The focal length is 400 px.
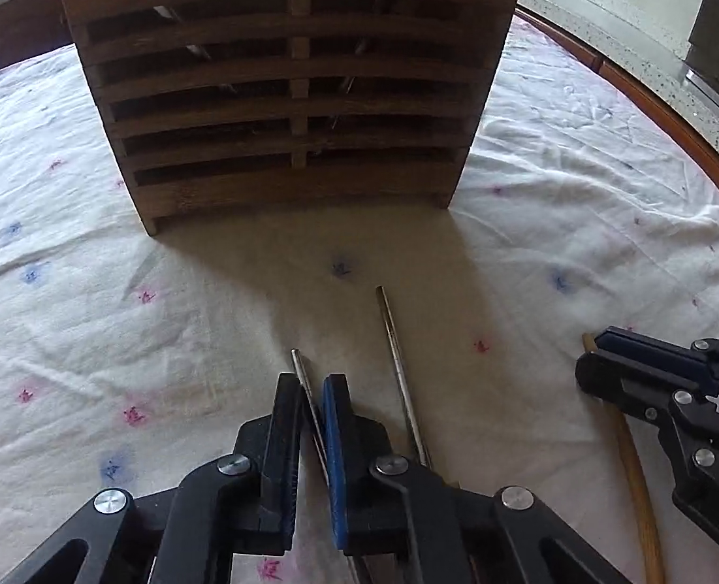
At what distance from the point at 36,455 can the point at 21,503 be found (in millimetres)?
19

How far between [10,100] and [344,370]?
35.5 cm

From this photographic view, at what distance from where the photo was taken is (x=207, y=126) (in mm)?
126

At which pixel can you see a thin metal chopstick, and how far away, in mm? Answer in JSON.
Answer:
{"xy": [298, 362], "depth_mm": 129}

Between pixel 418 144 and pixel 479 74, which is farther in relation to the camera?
pixel 418 144

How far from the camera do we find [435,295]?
153 mm

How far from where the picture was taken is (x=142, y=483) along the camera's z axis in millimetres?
99

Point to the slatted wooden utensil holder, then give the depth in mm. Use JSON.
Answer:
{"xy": [294, 55], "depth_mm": 109}

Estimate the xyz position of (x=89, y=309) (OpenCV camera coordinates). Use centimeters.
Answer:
(-10.2, 0.7, 12.8)

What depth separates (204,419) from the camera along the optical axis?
0.374 feet

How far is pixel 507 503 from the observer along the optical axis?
6.9cm

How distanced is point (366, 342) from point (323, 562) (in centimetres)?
7.4

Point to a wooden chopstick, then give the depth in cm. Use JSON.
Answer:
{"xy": [633, 466], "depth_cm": 12.0}

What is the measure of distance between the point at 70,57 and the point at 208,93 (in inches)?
12.01

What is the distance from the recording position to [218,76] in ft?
0.35

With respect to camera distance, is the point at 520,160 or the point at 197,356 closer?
the point at 197,356

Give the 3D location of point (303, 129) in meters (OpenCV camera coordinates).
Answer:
(-0.019, -0.058, 0.133)

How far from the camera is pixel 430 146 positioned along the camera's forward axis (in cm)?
16.1

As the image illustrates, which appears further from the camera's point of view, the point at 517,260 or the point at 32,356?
the point at 517,260

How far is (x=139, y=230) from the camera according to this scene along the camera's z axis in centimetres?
15.3
